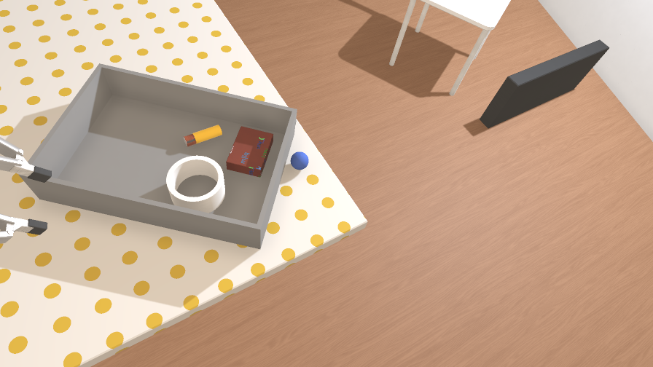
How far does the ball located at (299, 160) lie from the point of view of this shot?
78.4 cm
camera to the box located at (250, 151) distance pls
78.4 cm
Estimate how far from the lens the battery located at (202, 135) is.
79.7 cm
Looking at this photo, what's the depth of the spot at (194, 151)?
79.8 cm
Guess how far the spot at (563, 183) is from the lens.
210.3 cm
